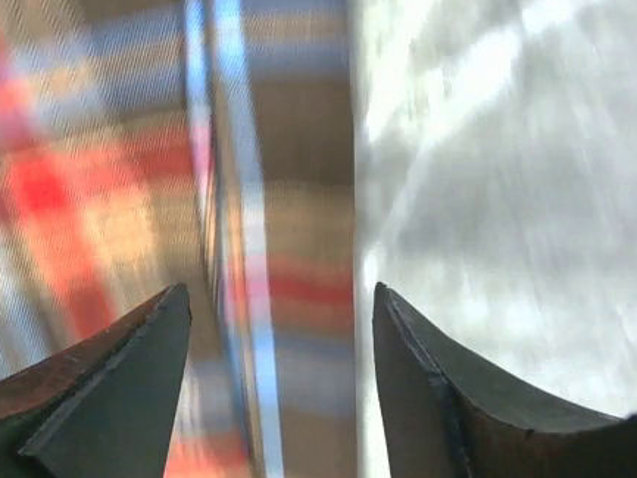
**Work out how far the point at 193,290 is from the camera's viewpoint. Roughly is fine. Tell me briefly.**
That's 201 mm.

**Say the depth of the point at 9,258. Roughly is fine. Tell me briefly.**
Close to 196 mm.

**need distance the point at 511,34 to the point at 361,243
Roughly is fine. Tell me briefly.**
They're about 82 mm apart.

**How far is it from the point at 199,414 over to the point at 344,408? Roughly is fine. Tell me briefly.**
approx 55 mm

